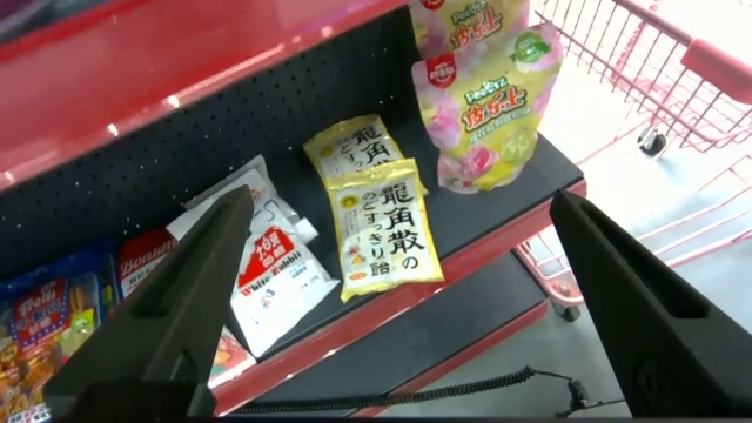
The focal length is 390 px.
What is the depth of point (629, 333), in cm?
8.8
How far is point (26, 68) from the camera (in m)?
0.127
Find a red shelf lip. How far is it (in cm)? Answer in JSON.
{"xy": [102, 72], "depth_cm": 13.5}
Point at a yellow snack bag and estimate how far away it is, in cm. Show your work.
Position in the image: (384, 241)
Endpoints: (337, 238), (427, 219)
Size in pixels = √((427 - 337)² + (238 - 219)²) = 92 px
Physical size ≈ 12.2 cm
Distance from the camera = focal length · physical size / size in pixels = 390 · 12.2 / 92 = 51.7 cm
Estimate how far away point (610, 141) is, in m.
1.114
